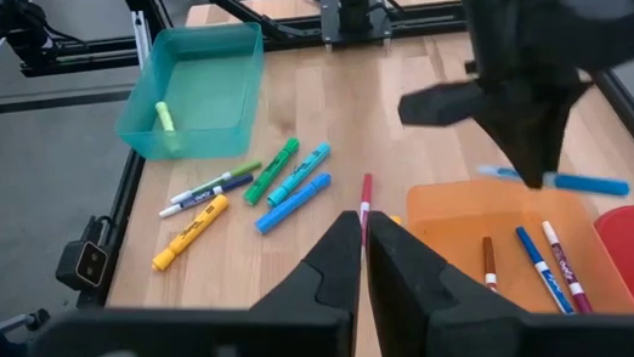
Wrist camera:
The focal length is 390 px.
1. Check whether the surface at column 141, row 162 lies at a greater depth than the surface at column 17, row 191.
no
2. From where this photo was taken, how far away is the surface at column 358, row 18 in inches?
27.3 in
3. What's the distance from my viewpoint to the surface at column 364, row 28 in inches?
27.8 in
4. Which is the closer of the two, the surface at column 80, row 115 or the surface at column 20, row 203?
the surface at column 20, row 203
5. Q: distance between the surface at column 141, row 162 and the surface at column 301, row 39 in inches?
13.9 in
